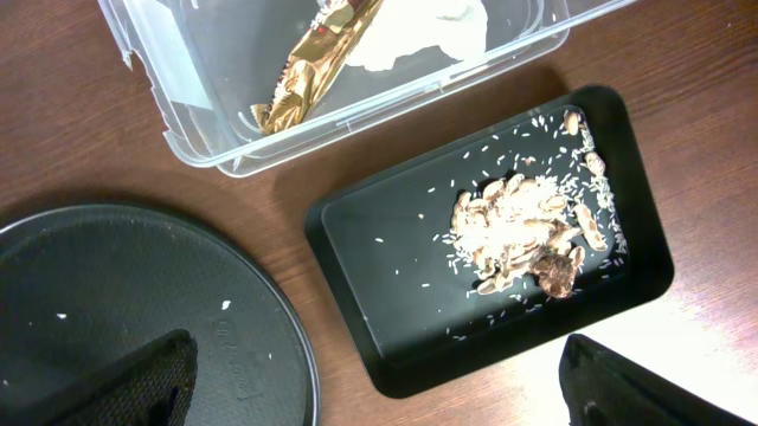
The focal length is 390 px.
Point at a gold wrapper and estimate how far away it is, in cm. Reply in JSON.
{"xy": [320, 53], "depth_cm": 28.4}
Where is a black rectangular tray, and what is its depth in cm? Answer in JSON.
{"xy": [432, 330], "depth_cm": 35.7}
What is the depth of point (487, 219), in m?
0.34
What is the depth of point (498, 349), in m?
0.34
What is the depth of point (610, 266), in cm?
35.0
